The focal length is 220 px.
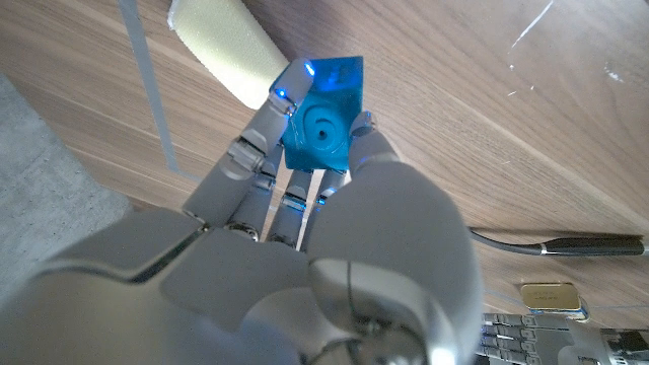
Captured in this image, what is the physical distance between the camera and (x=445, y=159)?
0.278m

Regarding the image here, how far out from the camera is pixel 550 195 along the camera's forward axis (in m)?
0.289

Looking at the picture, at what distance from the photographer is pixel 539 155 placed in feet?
0.808

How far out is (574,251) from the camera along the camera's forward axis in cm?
33.3

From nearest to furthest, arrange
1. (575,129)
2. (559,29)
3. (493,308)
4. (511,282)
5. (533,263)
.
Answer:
1. (559,29)
2. (575,129)
3. (533,263)
4. (511,282)
5. (493,308)

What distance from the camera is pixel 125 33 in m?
0.234

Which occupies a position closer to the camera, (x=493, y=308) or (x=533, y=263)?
(x=533, y=263)

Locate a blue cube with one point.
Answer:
(322,114)

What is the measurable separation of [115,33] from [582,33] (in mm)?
413

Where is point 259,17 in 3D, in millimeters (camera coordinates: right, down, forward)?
(-53, -137, 196)

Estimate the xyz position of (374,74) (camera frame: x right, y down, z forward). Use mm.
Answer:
(52, -100, 214)

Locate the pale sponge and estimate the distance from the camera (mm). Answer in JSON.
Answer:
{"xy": [224, 54], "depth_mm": 204}

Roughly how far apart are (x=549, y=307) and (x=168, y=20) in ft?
2.556

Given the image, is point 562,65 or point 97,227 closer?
point 562,65

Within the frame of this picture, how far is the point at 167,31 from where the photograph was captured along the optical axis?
0.731 feet

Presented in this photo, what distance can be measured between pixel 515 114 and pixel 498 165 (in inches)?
2.84

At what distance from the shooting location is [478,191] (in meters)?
0.312

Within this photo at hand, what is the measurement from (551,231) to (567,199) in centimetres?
8.9

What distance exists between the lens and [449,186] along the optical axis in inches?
12.42
